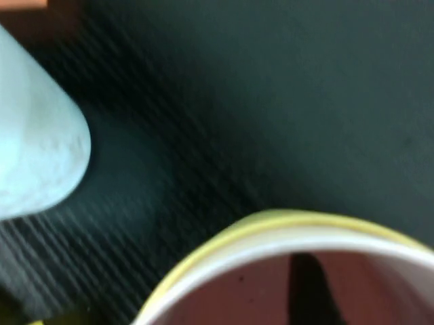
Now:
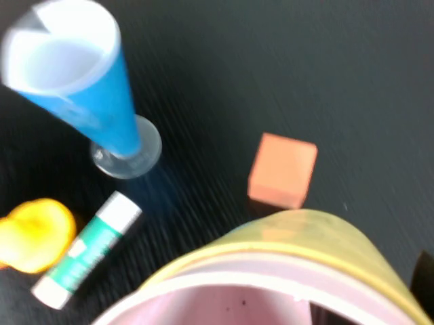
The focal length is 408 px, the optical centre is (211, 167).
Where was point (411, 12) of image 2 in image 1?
out of view
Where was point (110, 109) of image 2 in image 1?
out of view
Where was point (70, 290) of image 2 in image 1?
out of view
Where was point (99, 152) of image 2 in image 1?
out of view
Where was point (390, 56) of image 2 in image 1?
out of view
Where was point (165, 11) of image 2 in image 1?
out of view
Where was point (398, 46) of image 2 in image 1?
out of view
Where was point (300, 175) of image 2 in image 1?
out of view
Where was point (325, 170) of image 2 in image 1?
out of view
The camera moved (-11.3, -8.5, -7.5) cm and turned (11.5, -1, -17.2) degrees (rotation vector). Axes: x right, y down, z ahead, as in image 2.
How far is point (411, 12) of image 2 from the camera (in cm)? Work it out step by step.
Match in image 1: out of view, so can't triangulate
Estimated depth ≈ 33.6 cm
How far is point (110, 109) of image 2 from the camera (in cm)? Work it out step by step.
Match in image 1: out of view, so can't triangulate
Estimated depth ≈ 22.1 cm
